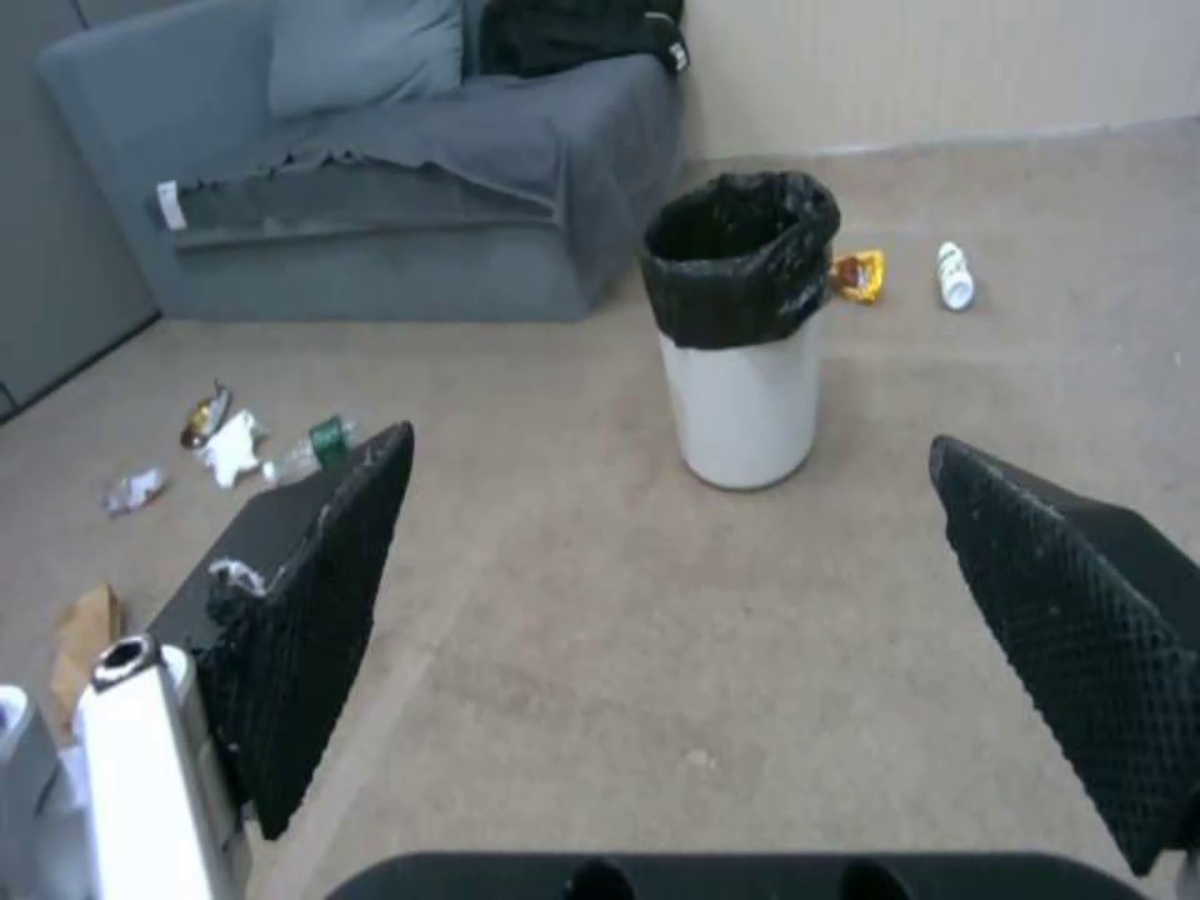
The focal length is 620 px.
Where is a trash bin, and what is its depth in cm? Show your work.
Pixel: (706, 298)
Edge pixels: (655, 317), (819, 337)
Apparent size = sqrt((819 - 655)**2 + (337 - 317)**2) = 165 px
Physical size ~ 20.1 cm
Depth = focal length * physical size / apparent size = 620 * 20.1 / 165 = 75.5 cm
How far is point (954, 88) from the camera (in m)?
1.480
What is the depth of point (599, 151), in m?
1.149
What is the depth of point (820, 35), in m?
1.538
